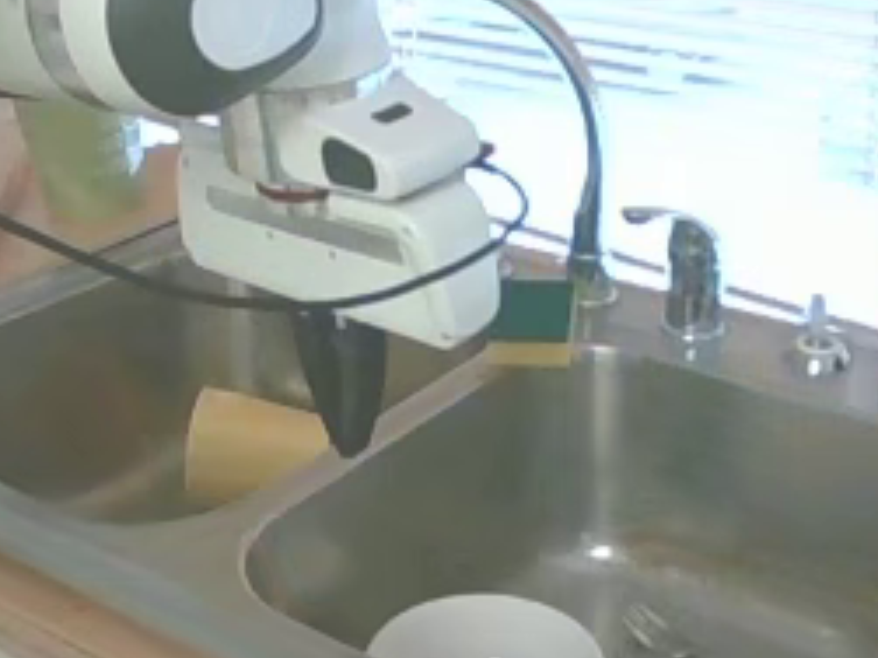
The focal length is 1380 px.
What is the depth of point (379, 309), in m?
0.677
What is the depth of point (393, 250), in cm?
65.7
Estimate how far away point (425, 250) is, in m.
0.631
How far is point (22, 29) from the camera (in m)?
0.557
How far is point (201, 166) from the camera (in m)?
0.724
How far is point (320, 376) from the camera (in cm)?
74.4
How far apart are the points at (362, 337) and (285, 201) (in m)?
0.088
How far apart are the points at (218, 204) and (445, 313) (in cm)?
16.5
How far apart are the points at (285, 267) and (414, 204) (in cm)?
11.1
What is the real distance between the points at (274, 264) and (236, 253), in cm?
3.1
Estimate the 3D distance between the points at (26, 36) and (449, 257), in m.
0.204
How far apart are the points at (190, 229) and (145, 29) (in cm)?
23.6
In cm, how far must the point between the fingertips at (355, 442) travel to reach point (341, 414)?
2.8
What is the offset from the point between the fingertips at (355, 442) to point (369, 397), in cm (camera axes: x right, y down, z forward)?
1.1, -2.7, -2.3
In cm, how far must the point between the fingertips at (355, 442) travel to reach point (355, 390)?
4.8
